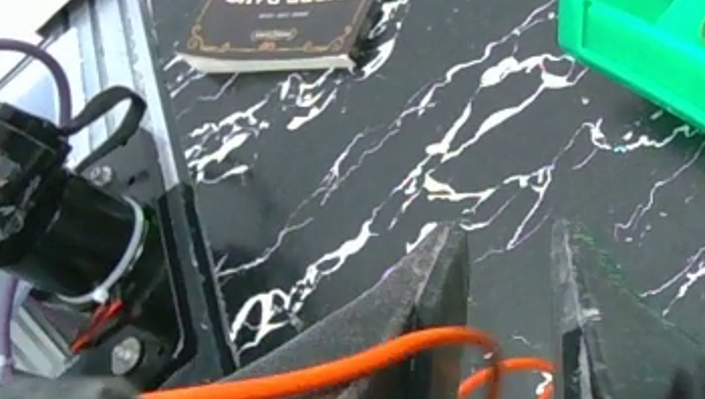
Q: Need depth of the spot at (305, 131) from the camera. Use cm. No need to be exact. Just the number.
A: 50
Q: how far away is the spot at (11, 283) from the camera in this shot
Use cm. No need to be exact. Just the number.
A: 60
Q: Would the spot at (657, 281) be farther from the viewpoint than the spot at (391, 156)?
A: No.
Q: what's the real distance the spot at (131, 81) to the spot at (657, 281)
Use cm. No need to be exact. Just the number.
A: 45
